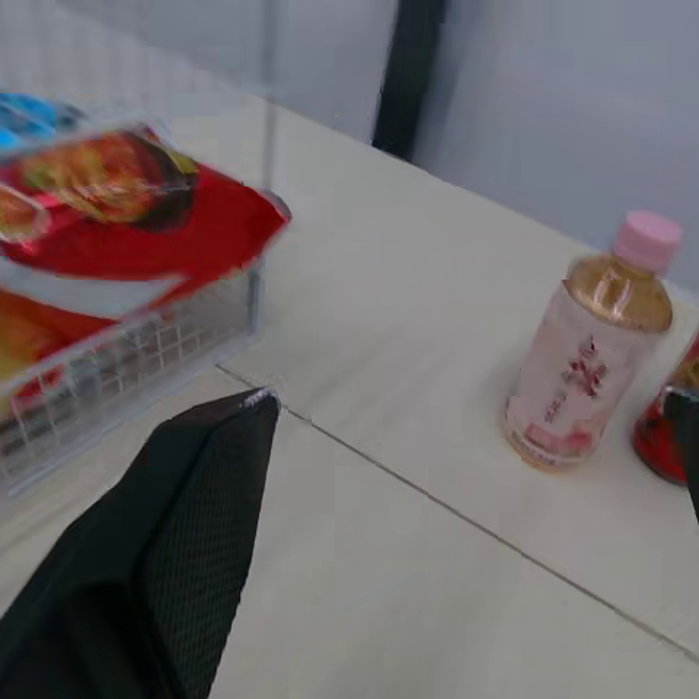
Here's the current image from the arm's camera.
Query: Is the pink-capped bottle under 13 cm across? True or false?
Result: True.
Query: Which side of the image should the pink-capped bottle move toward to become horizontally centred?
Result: Left.
